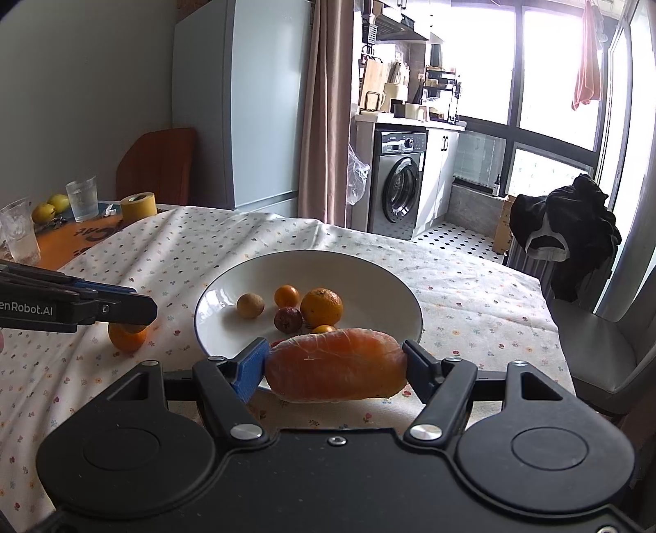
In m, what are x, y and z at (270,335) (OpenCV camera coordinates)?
(-0.063, 0.062, 0.285)

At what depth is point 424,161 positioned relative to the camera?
6.580ft

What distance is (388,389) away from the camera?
122mm

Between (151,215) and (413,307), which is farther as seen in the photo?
(151,215)

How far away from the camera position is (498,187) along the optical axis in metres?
2.345

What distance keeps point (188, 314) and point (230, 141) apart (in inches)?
32.89

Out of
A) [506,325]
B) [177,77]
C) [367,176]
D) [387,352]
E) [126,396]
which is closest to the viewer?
[126,396]

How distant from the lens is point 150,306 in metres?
0.161

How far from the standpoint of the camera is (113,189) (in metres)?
1.092

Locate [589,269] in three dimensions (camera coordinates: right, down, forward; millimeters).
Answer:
(879, -3, 794)

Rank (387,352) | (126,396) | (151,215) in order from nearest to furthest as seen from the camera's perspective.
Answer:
(126,396) < (387,352) < (151,215)

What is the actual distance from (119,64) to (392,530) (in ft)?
5.093

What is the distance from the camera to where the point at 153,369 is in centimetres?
7.9

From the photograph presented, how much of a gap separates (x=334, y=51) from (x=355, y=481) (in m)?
1.362

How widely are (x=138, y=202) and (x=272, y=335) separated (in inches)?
17.57

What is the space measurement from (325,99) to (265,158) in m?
0.350

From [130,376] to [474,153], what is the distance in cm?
295.4

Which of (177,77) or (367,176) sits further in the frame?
(367,176)

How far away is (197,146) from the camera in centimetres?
107.5

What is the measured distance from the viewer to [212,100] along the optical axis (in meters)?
0.926

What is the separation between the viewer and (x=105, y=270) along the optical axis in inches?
14.45

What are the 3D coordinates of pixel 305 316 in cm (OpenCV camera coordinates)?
(-3.0, 4.4, 28.7)

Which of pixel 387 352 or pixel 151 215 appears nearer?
pixel 387 352
